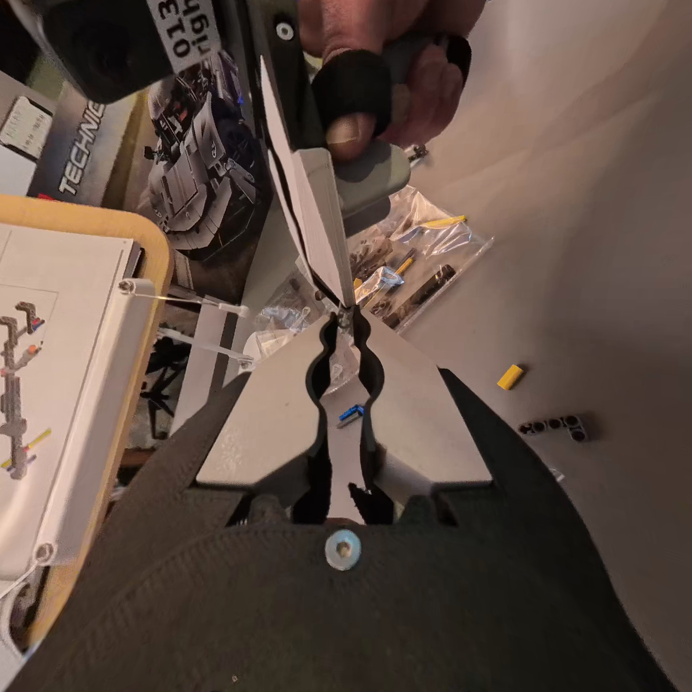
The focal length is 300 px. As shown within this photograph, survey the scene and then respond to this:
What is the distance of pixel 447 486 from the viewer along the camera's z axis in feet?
0.207

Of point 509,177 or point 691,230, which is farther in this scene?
point 509,177

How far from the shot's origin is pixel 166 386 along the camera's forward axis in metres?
2.481

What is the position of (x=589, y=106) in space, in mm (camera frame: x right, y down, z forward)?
(162, -160, 197)

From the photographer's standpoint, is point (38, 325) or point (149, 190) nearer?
point (38, 325)

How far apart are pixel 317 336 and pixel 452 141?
0.264 meters

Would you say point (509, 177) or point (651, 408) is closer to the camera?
point (651, 408)

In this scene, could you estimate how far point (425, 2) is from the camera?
12.8cm

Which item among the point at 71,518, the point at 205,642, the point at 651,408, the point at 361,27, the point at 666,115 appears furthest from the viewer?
the point at 71,518

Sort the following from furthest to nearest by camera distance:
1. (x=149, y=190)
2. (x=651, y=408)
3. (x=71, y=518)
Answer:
(x=149, y=190)
(x=71, y=518)
(x=651, y=408)

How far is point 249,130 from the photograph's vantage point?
457mm

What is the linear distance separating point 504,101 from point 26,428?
451mm

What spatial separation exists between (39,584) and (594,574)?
32.5cm

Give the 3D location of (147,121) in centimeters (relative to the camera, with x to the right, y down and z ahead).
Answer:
(-25.3, -28.6, 37.3)

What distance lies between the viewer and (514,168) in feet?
0.733

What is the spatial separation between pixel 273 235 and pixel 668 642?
20.71 inches

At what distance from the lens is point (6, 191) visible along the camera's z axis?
3.122 metres

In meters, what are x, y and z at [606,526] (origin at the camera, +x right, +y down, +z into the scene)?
(0.129, 0.090, 0.148)

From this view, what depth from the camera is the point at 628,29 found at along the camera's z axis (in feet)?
0.626

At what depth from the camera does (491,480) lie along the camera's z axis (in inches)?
2.51

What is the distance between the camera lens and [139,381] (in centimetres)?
24.5

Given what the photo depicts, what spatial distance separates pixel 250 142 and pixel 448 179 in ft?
1.172

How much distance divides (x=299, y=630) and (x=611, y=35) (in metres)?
0.345
